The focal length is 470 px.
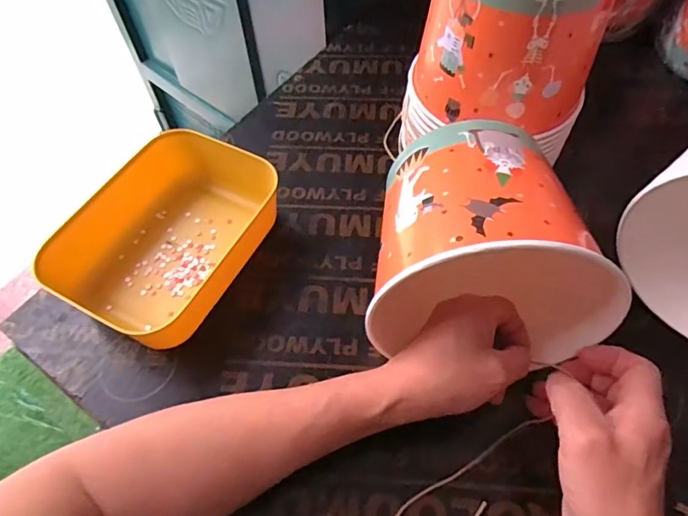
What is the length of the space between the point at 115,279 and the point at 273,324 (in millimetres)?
158

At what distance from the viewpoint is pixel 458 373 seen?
0.995 feet

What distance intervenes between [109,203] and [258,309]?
16.7 cm

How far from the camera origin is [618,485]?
0.253 meters

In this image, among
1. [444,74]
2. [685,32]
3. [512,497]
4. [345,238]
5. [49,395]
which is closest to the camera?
[512,497]

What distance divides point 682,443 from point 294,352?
30.1cm

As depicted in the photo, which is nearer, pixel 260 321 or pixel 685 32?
pixel 260 321

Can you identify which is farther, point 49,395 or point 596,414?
point 49,395

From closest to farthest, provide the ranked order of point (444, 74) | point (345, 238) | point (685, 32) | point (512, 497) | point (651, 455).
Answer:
point (651, 455)
point (512, 497)
point (444, 74)
point (345, 238)
point (685, 32)

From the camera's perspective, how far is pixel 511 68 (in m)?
0.363

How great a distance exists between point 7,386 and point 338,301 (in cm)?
124.7

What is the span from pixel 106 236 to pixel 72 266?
0.041 metres

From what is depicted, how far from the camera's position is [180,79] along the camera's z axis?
115.4cm

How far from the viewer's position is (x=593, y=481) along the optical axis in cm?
25.8

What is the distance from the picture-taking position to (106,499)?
269 millimetres

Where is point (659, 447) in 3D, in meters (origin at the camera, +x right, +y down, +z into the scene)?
(0.178, 0.107, 0.265)

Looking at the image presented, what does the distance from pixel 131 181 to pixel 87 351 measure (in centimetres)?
15.7

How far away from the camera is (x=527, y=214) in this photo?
0.274 metres

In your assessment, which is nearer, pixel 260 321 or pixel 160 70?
pixel 260 321

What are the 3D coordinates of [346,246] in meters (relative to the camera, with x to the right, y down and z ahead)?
(0.002, -0.011, 0.449)

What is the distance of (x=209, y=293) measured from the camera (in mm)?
378

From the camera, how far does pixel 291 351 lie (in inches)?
15.50

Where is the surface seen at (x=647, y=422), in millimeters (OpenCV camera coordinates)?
(175, 95, 271)
